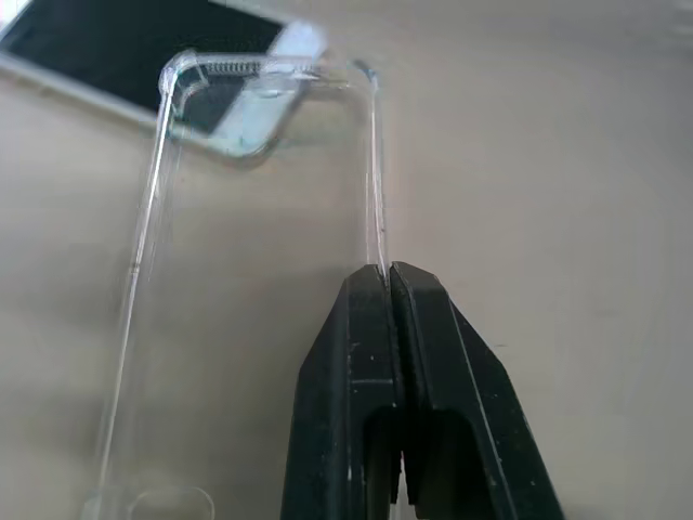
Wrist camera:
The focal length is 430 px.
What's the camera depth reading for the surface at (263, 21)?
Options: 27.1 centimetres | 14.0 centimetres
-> 14.0 centimetres
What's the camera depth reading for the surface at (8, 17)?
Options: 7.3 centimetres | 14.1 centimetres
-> 14.1 centimetres
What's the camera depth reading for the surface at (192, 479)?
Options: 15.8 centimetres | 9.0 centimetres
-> 9.0 centimetres
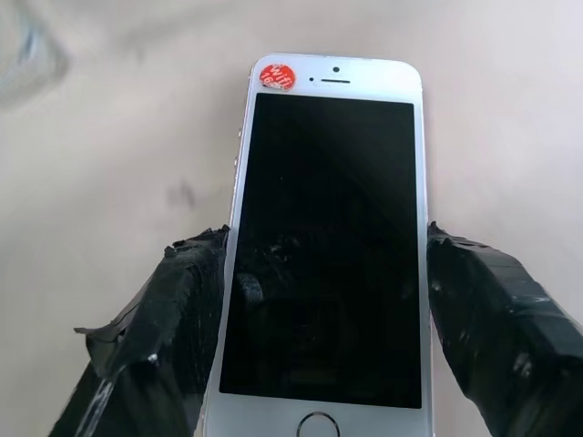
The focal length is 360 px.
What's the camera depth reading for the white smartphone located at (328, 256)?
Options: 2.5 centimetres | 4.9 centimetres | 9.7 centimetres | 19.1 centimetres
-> 9.7 centimetres
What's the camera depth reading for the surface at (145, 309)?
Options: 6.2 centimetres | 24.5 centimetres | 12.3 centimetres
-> 6.2 centimetres
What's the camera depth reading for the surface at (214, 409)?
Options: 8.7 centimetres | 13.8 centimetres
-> 8.7 centimetres
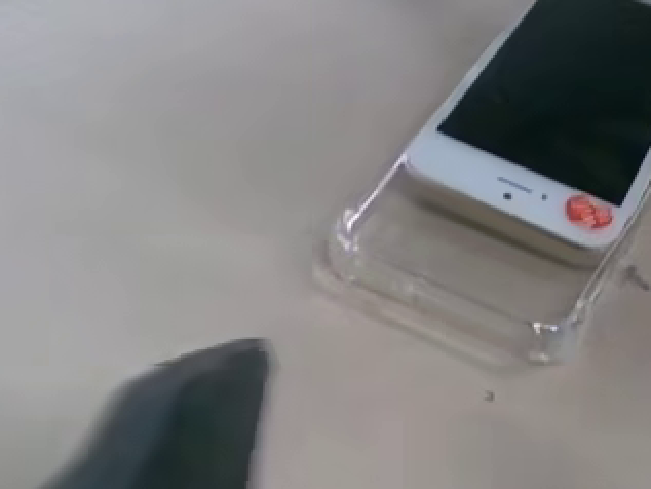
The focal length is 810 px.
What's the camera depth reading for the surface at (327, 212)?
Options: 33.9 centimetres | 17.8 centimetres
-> 17.8 centimetres
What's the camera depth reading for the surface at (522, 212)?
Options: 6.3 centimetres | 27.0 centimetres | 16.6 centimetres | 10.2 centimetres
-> 16.6 centimetres
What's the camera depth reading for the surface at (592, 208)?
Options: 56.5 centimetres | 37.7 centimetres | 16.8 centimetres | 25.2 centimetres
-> 16.8 centimetres
